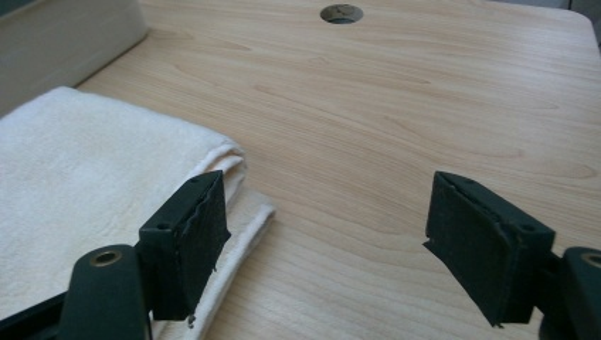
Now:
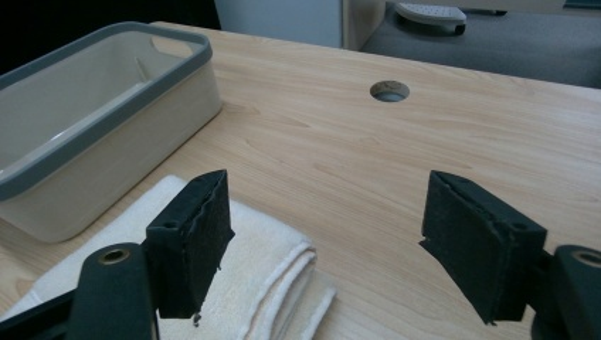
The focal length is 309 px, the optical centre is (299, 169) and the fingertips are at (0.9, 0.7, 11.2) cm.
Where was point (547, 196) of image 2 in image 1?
[509, 106]
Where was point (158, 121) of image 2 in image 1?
[53, 32]
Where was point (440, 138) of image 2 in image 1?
[395, 56]
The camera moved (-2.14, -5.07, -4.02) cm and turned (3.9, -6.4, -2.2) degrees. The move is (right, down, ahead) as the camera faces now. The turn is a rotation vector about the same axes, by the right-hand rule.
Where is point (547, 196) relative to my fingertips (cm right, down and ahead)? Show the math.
In image 1: (509, 106)
Lens distortion: small
Without the rotation = (509, 106) rotated by (-3.9, 6.4, 2.2) degrees = (563, 132)
Parallax in y = 132 - 196 = -64 px
Pixels from centre = 132 - 169 = -37 px
Depth = (focal length * move down - pixels from centre * move ahead) / parallax = (309 * (-5.07) - (-37) * (-4.02)) / (-64) = (-1566.63 - 148.74) / (-64) = -1715.37 / (-64) = 26.8 cm
Right of the camera ~ 21.7 cm
Down from the camera ~ 2.3 cm
Offset = (right, down, depth) - fingertips = (21.7, 2.3, 26.8) - (0.9, 0.7, 11.2) = (20.8, 1.6, 15.6) cm
Would closing now pinch that exact spot? no
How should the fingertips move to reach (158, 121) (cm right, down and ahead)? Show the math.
In image 1: (53, 32)
Lens distortion: small
Without the rotation = (53, 32) rotated by (-3.9, 6.4, 2.2) degrees = (115, 58)
Parallax in y = 58 - 121 = -63 px
Pixels from centre = 58 - 169 = -111 px
Depth = (focal length * move down - pixels from centre * move ahead) / parallax = (309 * (-5.07) - (-111) * (-4.02)) / (-63) = (-1566.63 - 446.22) / (-63) = -2012.85 / (-63) = 31.9 cm
Right of the camera ~ -14.7 cm
Down from the camera ~ -5.1 cm
Offset = (right, down, depth) - fingertips = (-14.7, -5.1, 31.9) - (0.9, 0.7, 11.2) = (-15.6, -5.8, 20.7) cm
Would closing now pinch that exact spot? no
